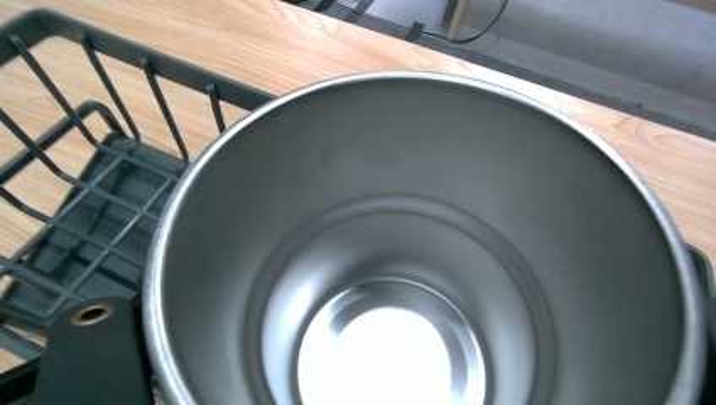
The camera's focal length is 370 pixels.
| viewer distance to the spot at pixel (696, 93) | 1465 mm |
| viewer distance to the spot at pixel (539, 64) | 1473 mm |
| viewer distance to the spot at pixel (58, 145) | 228 mm |
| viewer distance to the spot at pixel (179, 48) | 287 mm |
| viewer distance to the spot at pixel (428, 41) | 1483 mm |
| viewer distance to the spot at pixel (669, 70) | 1540 mm |
